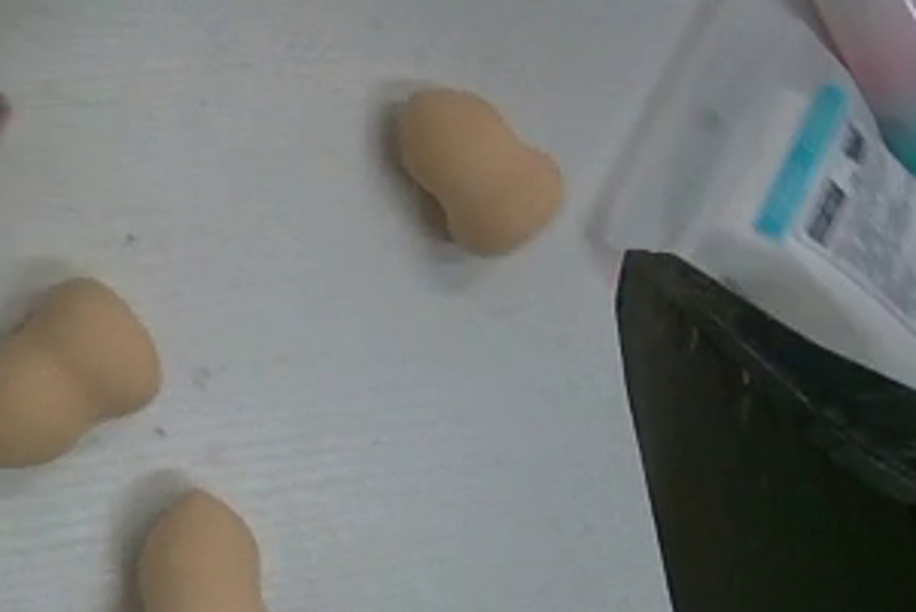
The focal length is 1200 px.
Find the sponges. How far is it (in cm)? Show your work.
Location: (205, 601)
Endpoints: (132, 599), (263, 599)
Apparent size = 263 - 132 = 131 px
True size ≈ 3.5 cm
Distance = focal length × true size / apparent size = 1200 × 3.5 / 131 = 32.1 cm
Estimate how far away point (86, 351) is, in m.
0.304
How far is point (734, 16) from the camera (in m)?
0.440
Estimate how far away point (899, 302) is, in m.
0.400
